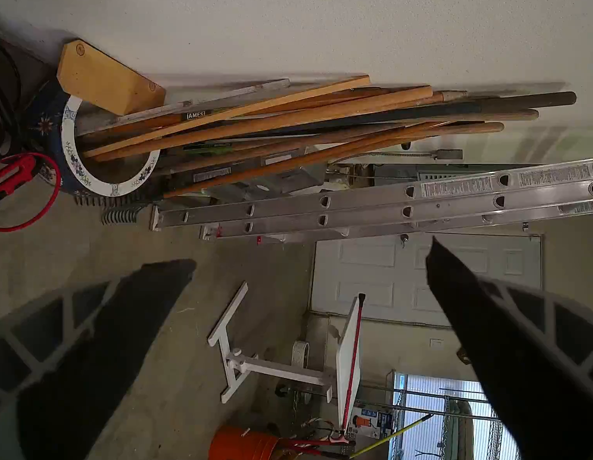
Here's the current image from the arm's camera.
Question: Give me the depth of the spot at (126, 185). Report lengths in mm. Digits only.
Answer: 1153

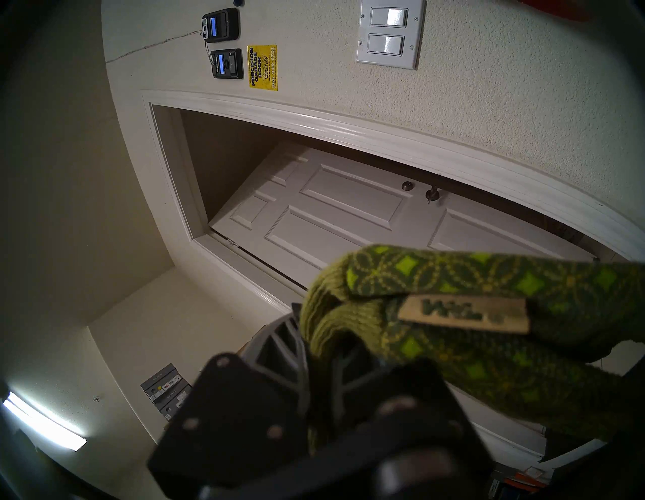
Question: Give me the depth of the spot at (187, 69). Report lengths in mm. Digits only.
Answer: 694

